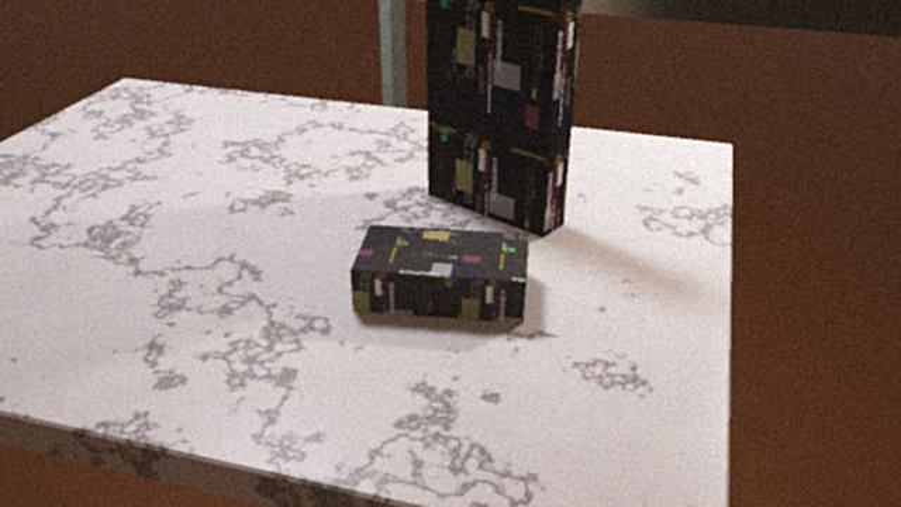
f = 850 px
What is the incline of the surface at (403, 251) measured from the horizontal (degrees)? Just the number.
0
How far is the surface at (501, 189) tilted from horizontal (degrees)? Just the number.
90
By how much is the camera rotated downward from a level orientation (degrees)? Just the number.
30
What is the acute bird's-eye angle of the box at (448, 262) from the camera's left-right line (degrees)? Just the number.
7
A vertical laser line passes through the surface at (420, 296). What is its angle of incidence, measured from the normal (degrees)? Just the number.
90
